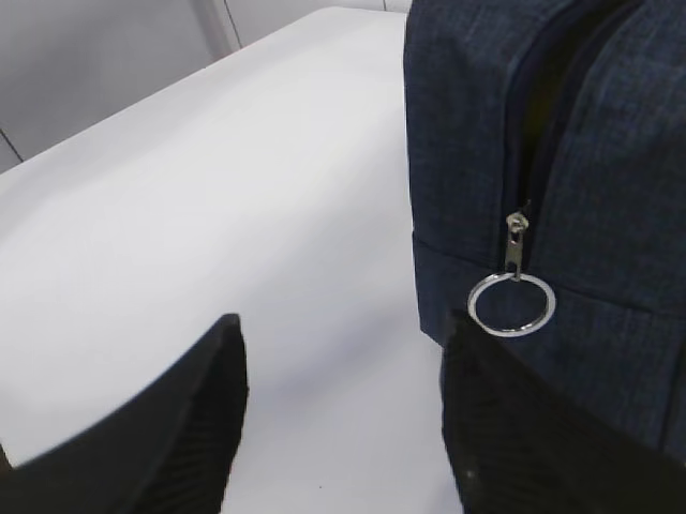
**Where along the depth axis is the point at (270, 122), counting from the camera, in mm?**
It's 541 mm away.

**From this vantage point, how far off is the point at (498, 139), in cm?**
About 16 cm from the camera.

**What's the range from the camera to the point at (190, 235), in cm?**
The depth is 42 cm.

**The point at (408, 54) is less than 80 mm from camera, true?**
no

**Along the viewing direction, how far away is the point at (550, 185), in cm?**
Its depth is about 16 cm.

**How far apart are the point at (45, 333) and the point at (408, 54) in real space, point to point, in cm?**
That's roughly 33 cm.

